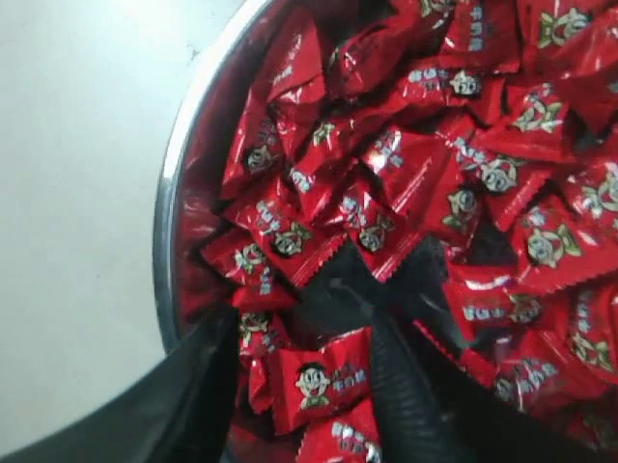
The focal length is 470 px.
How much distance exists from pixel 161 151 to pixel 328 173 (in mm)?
86

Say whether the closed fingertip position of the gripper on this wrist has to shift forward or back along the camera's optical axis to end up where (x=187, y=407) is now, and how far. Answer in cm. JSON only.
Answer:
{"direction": "back", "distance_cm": 4.7}

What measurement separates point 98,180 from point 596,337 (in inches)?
8.23

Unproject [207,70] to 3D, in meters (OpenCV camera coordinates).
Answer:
(-0.036, -0.050, 0.170)

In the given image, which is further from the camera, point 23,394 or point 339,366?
point 23,394

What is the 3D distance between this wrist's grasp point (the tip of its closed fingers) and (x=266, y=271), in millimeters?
64

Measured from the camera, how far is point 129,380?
220mm

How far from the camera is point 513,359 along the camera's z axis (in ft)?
0.517

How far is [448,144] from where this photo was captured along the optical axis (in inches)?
6.45

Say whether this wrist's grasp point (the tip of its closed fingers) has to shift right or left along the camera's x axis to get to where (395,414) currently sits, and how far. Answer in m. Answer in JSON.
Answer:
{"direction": "right", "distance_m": 0.018}

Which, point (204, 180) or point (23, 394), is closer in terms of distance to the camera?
point (204, 180)

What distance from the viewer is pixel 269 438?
177mm

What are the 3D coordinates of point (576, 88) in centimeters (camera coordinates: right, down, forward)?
(8.0, -3.7, 14.3)

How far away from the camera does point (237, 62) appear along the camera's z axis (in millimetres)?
170

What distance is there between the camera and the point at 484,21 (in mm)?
153

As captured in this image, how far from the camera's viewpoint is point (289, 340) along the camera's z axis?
184 mm

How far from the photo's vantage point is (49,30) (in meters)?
0.233

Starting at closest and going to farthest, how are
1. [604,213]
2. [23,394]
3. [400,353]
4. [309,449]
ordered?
[400,353] < [604,213] < [309,449] < [23,394]

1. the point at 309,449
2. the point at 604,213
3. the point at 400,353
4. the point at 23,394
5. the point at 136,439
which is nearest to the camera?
the point at 136,439

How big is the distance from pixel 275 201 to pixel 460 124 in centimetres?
7.2

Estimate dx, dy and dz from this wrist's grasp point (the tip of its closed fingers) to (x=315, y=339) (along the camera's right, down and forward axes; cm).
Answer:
(0.4, 1.9, 6.9)

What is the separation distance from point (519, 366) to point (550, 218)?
0.160 feet

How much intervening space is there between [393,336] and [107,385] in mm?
177

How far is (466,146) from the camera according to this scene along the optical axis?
16.2 cm

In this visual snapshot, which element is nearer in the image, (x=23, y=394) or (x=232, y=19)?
(x=232, y=19)

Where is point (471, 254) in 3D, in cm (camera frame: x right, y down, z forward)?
(5.8, 1.5, 17.0)
